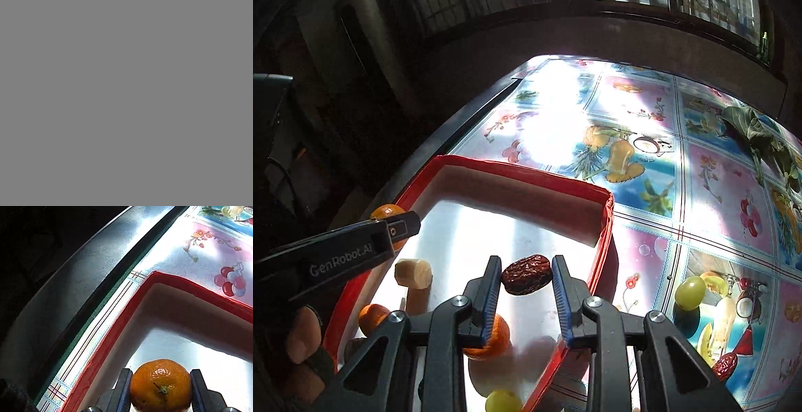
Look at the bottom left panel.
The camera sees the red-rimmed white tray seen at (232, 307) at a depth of 0.163 meters.
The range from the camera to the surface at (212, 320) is 0.176 meters.
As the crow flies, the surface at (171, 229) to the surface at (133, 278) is 0.104 meters.
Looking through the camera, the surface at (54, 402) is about 0.157 meters away.
